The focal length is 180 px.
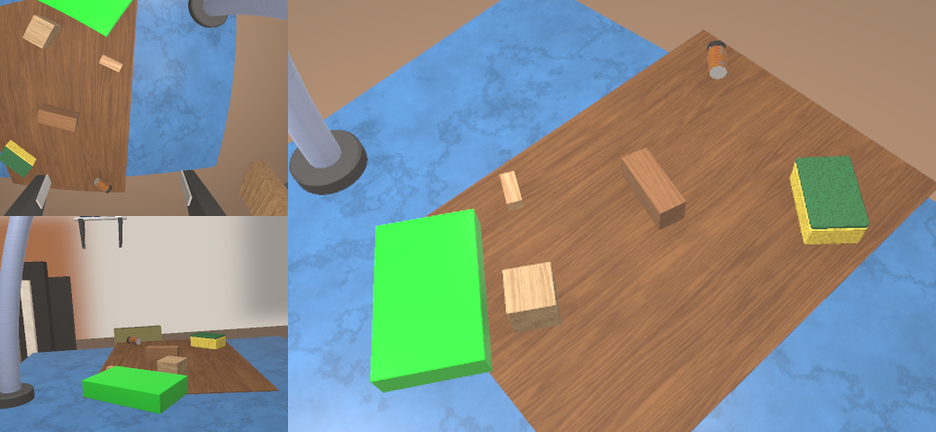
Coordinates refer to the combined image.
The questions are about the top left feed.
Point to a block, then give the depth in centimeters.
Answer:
(111, 63), 35.7 centimeters

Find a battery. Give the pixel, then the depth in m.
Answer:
(103, 184), 0.470 m

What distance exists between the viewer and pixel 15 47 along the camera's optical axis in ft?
1.063

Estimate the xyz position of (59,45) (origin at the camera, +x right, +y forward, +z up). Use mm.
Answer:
(-174, 342, 136)

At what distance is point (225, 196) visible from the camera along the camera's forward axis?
1.772m

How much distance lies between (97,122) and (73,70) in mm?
132

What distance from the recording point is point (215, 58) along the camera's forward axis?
396 millimetres

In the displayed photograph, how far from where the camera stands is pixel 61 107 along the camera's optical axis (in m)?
0.394

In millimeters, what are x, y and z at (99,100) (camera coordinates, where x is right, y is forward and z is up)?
(-99, 400, 17)

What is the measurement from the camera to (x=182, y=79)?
16.02 inches

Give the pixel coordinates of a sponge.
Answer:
(17, 159)

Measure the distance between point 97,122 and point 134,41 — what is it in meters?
0.202

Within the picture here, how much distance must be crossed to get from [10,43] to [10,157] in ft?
0.959

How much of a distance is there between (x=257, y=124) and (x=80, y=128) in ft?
5.094

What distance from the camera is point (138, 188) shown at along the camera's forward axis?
60.38 inches

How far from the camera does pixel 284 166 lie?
1.747 meters

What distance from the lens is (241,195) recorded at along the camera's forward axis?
1695mm

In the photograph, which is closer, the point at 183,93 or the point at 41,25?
the point at 41,25
